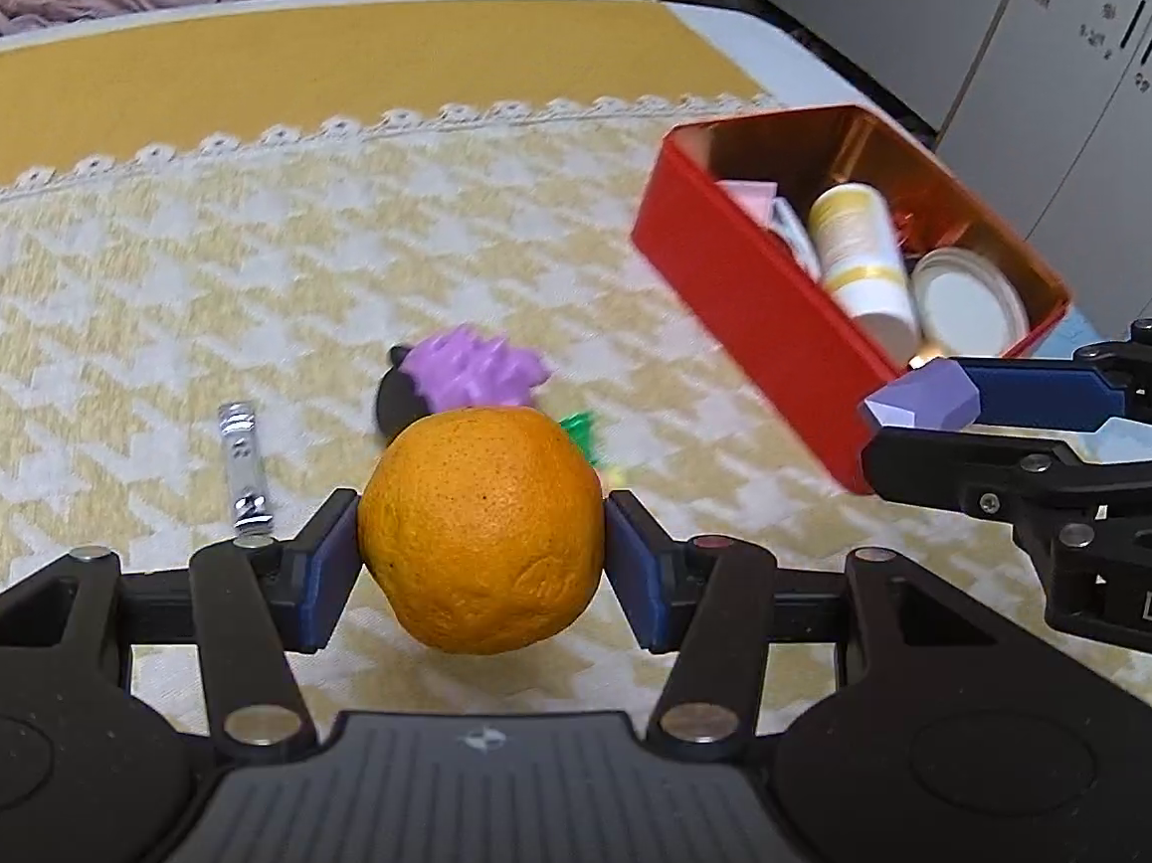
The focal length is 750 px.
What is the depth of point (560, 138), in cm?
43.4
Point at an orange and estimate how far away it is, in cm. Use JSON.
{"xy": [480, 519], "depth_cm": 12.8}
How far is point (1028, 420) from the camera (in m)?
0.160
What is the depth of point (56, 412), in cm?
25.8
